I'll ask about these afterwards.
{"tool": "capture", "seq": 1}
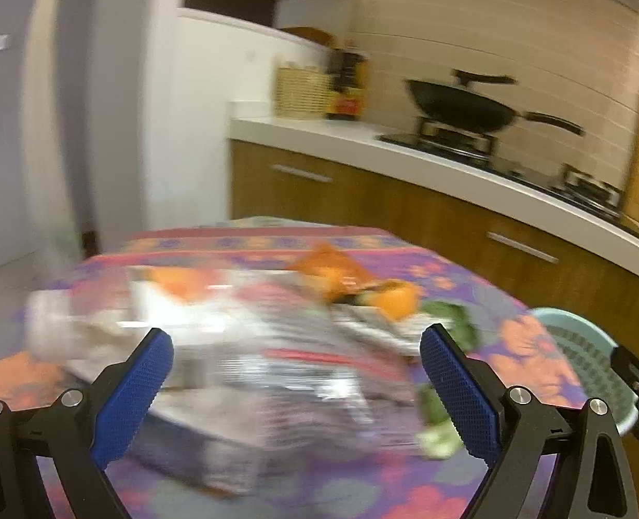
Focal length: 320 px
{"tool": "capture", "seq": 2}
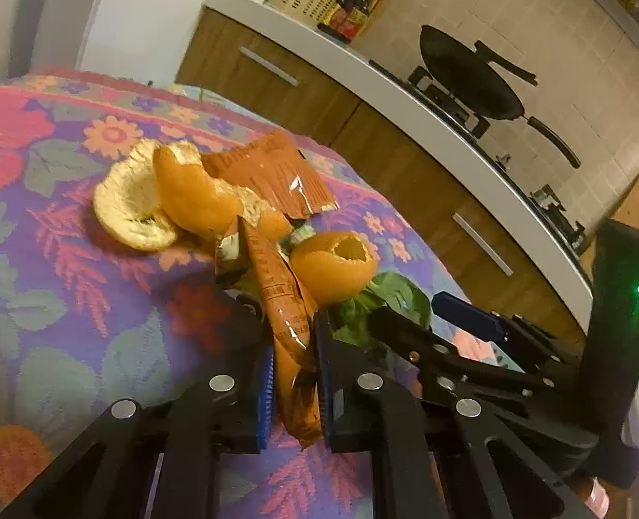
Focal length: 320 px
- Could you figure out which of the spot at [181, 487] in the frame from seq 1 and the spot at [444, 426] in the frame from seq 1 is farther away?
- the spot at [444, 426] in the frame from seq 1
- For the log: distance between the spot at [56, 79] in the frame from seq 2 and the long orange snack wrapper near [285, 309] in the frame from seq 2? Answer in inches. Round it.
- 12 in
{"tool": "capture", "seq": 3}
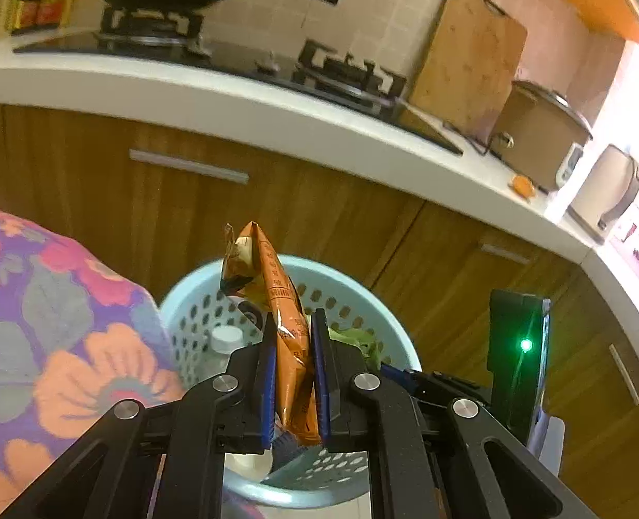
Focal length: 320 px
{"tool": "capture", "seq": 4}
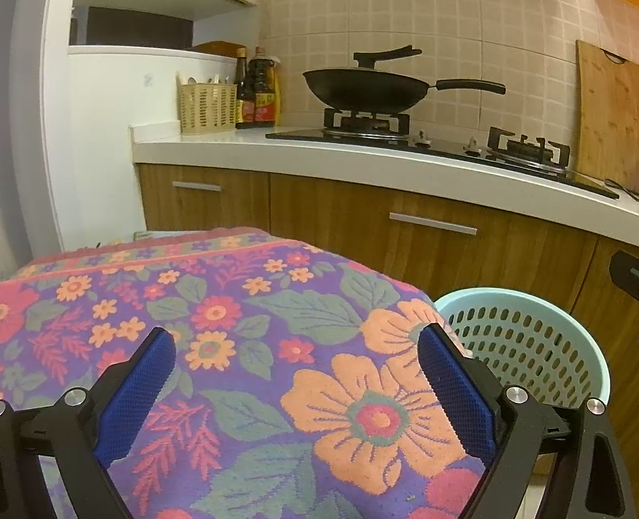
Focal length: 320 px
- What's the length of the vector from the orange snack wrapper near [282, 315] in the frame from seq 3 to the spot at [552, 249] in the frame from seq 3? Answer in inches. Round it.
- 23 in
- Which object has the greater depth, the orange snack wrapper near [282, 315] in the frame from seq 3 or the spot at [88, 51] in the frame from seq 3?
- the spot at [88, 51] in the frame from seq 3
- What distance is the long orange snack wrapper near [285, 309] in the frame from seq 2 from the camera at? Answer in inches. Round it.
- 4 in
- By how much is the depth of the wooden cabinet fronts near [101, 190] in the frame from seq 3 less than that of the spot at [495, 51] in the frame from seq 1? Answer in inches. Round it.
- 18 in
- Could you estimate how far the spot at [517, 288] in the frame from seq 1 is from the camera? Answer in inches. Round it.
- 21 in
